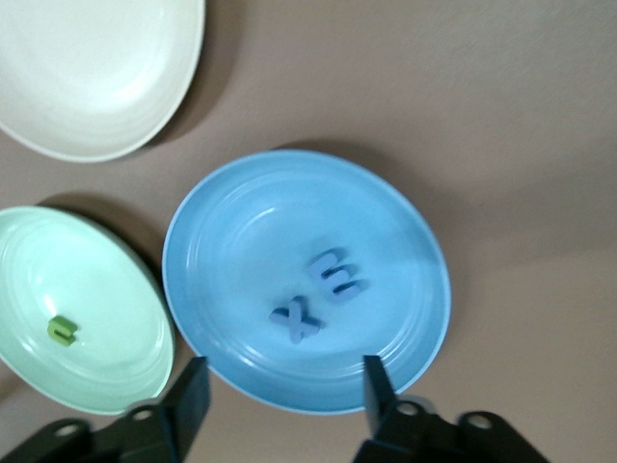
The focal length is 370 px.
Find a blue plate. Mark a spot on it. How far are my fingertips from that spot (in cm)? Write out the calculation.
Where the fingertips would meet: at (286, 368), depth ~ 16.4 cm
Blue plate: at (404, 251), depth ~ 24.4 cm
Ahead = object depth - fingertip depth = 24.4 - 16.4 = 8.0 cm
Right of the fingertips ~ 7.2 cm
Down from the fingertips ~ -4.8 cm
Straight-line distance = sqrt(ahead**2 + right**2 + down**2) = sqrt(8.0**2 + 7.2**2 + (-4.8)**2) = 11.8 cm
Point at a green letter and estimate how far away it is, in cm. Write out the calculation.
Location: (62, 331)
Opposite edges: (49, 322), (75, 339)
Size in the image = sqrt((75 - 49)**2 + (339 - 322)**2) = 31 px
Real size ~ 2.8 cm
Depth = focal length * real size / size in the image = 370 * 2.8 / 31 = 33.4 cm
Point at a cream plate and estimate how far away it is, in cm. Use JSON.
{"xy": [96, 68], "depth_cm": 25.5}
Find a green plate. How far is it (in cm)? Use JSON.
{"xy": [116, 289], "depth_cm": 32.0}
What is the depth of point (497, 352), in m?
0.27
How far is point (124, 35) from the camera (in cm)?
24.1
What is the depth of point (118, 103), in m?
0.26
